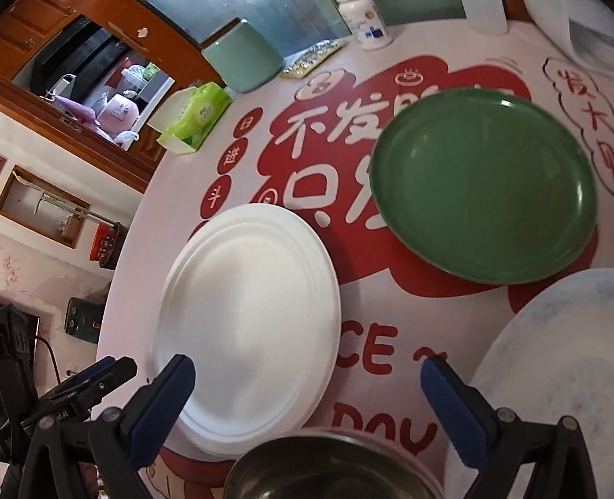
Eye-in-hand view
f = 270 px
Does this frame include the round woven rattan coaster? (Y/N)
N.
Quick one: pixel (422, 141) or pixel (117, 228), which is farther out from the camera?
Pixel (117, 228).
